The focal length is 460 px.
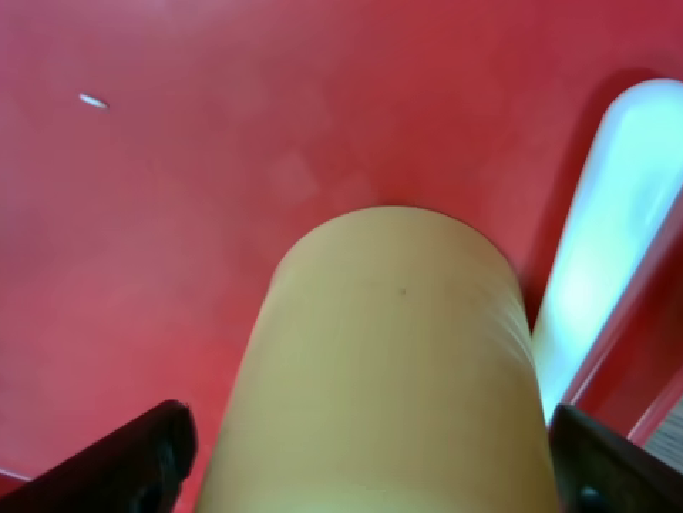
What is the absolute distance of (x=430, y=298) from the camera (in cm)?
9.2

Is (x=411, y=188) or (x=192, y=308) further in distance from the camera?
(x=192, y=308)

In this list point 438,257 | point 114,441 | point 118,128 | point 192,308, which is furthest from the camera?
point 192,308

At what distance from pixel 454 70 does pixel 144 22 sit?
0.250 feet

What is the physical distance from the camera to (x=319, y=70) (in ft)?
0.368

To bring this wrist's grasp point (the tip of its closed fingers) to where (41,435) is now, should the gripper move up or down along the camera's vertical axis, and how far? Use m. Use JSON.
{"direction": "down", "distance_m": 0.034}

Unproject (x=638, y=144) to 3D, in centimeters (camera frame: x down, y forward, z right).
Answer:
(-2.6, 10.3, 6.9)

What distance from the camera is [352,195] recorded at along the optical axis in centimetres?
12.4

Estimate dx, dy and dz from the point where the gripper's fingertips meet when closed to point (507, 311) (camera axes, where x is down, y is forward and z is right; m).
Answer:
(-0.022, 0.010, 0.033)

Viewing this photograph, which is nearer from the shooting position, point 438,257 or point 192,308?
point 438,257

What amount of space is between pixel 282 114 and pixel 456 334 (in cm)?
7.0

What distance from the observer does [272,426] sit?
0.242ft

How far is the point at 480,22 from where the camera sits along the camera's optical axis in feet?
0.337

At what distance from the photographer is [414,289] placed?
0.094 m

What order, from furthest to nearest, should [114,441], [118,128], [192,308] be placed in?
1. [192,308]
2. [118,128]
3. [114,441]

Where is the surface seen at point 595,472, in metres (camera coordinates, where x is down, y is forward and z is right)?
(0.036, 0.073, 0.042)

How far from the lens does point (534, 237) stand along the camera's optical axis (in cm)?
12.1

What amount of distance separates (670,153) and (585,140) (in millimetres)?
19

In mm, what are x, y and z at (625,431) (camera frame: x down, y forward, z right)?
(50, 127, 81)

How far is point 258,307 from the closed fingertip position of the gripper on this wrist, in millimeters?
60

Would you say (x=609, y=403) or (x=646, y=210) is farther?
(x=609, y=403)

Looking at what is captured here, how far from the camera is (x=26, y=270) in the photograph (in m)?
0.151

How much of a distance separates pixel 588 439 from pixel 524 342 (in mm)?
30

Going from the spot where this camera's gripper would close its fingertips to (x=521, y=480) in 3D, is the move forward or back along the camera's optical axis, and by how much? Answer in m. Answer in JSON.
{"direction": "back", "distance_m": 0.025}

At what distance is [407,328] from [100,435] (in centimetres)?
14.8

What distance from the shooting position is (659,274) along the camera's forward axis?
0.119 meters

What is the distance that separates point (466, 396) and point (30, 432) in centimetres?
18.1
